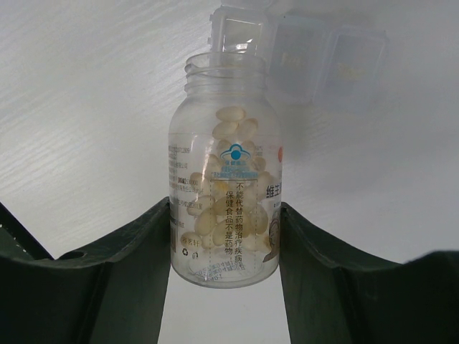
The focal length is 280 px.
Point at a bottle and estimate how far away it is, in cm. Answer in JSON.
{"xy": [225, 142], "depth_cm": 10.4}
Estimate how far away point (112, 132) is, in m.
0.191
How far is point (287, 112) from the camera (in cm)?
17.2
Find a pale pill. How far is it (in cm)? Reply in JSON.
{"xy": [232, 114], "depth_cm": 10.6}
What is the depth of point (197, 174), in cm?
10.7
